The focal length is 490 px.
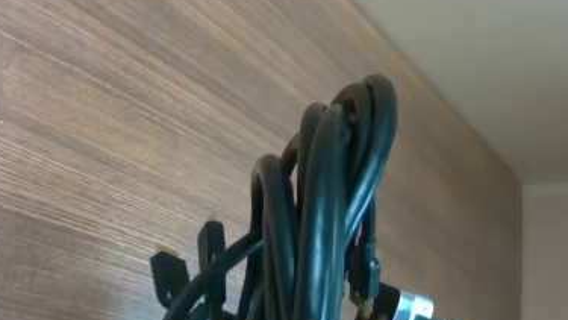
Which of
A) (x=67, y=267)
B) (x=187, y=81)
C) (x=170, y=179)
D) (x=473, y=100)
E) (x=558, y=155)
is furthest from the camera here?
(x=558, y=155)

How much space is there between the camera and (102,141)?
1.178 ft

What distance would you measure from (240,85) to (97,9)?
0.464 ft

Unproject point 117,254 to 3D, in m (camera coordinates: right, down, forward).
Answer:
(-0.120, 0.068, 0.353)

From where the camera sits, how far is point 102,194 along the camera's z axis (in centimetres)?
35.2

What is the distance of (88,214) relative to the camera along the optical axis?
344mm

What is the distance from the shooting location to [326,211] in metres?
0.092

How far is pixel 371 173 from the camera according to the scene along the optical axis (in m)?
0.106

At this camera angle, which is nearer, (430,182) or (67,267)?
(67,267)

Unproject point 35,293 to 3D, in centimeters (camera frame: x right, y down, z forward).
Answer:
(-15.8, 8.5, 31.1)

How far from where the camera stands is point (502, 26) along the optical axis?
0.625 m

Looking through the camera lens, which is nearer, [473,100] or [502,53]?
[502,53]

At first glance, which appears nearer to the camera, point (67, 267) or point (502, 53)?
point (67, 267)

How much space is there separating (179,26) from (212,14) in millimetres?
43

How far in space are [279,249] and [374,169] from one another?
0.094ft

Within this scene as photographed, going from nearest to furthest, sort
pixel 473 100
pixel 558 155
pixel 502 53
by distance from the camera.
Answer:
1. pixel 502 53
2. pixel 473 100
3. pixel 558 155

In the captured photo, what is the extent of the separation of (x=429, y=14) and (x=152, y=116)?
0.405 metres

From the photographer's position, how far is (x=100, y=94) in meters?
0.364

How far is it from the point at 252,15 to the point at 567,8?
37.8 cm

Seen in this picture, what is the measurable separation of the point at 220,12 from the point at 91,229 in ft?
0.765

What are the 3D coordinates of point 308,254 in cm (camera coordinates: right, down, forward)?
(0.4, 1.7, 8.9)

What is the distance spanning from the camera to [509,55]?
0.667 m

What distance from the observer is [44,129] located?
13.06 inches
